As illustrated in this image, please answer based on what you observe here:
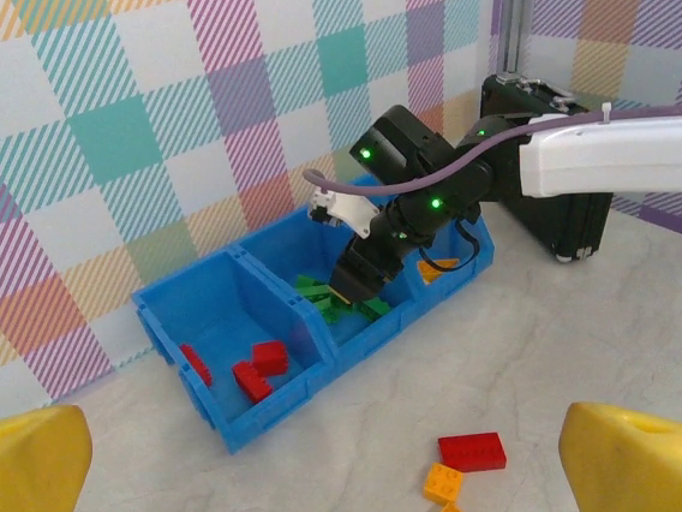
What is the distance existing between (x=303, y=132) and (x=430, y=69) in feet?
0.913

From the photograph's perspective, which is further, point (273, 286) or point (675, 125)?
point (273, 286)

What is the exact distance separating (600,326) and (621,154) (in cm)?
34.5

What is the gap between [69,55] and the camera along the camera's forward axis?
0.490 m

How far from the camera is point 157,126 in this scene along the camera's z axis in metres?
0.580

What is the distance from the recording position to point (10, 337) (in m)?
0.573

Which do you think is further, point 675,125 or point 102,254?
point 102,254

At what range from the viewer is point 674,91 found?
753 mm

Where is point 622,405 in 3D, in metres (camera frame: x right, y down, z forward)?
(0.316, 0.168, 0.540)

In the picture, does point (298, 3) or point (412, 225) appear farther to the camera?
point (298, 3)

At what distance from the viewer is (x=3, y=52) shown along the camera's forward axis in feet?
1.488

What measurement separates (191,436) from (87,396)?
0.183 meters

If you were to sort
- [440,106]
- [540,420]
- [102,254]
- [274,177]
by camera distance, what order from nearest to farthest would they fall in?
[540,420] → [102,254] → [274,177] → [440,106]

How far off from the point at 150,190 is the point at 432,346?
42.7 cm

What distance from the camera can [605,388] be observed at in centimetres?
55.9

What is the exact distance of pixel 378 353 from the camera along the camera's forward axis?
0.636 m

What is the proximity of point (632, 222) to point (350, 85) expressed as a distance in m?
0.522

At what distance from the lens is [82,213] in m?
0.566

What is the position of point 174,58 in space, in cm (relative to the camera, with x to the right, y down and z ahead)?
(-20.2, -24.0, 55.9)

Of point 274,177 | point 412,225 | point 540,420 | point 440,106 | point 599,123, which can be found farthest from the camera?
point 440,106

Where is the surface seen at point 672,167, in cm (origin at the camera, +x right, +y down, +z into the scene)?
(24.3, -6.5, 35.3)

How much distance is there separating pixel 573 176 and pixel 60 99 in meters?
0.522

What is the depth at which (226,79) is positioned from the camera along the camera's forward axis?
2.003 feet
